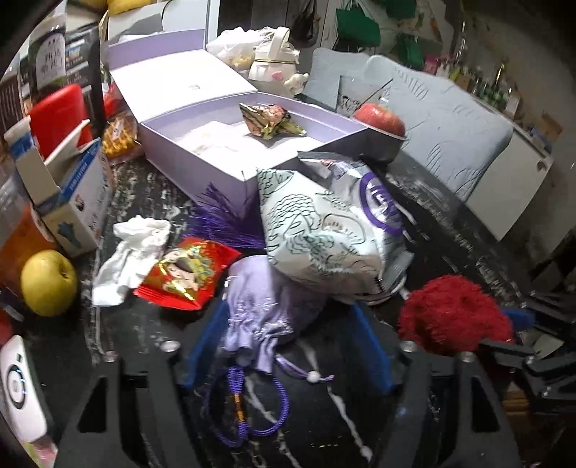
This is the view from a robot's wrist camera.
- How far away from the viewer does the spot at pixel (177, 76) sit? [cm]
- ~26.7 centimetres
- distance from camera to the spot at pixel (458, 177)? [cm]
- ~37.7 centimetres
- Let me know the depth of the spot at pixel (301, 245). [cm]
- ~10.0 centimetres
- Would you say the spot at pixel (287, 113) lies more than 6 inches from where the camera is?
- Yep
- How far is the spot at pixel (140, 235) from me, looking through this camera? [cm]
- ~14.6 centimetres
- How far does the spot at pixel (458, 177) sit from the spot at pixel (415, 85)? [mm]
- ~280 millimetres
